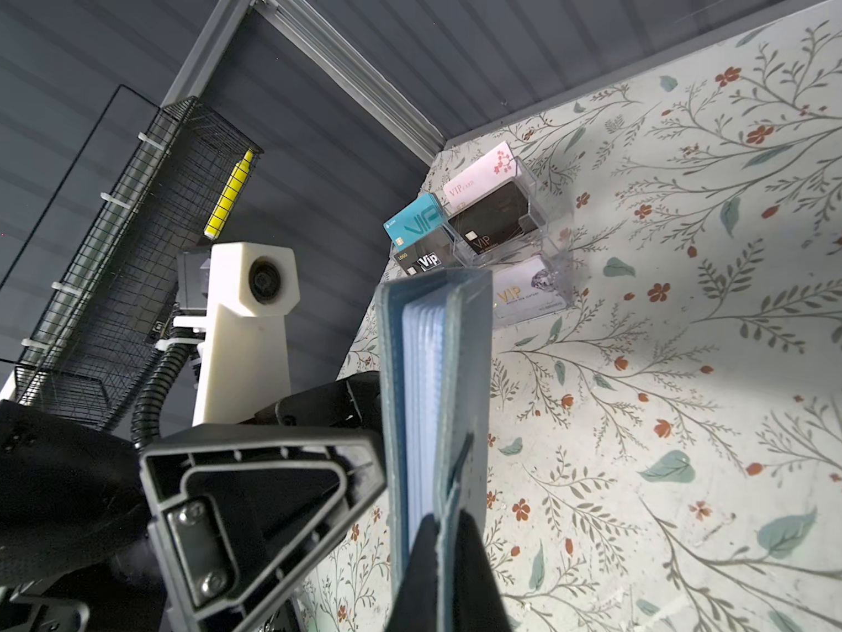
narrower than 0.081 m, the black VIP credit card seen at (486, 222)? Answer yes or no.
yes
